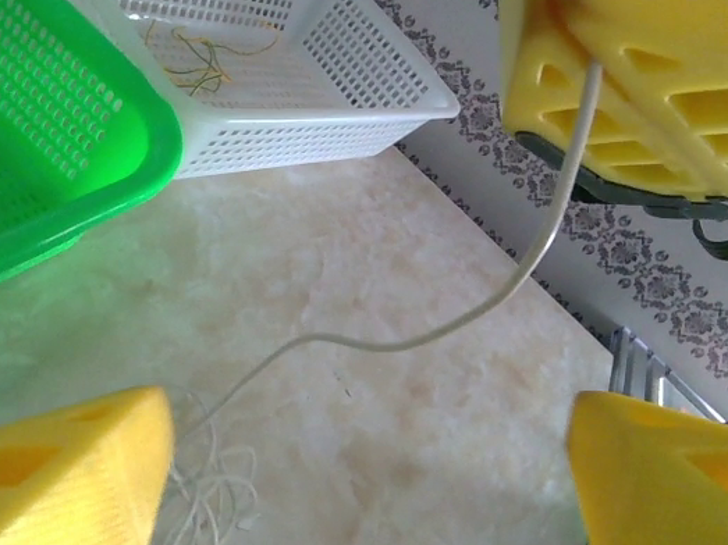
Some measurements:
Does the green plastic basket located at 54,136 appear on the left or right relative to the tool tip? Left
Would the green plastic basket located at 54,136 remain out ahead of the end effector after it moves 22 inches forward? No
